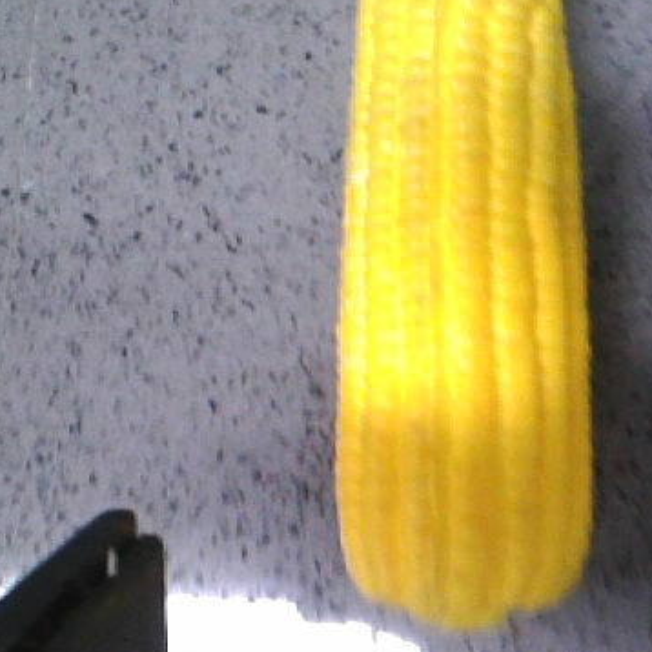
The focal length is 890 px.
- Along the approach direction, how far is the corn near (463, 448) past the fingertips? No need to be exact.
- 5 cm.
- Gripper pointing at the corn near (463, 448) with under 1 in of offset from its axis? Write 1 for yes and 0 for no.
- 1
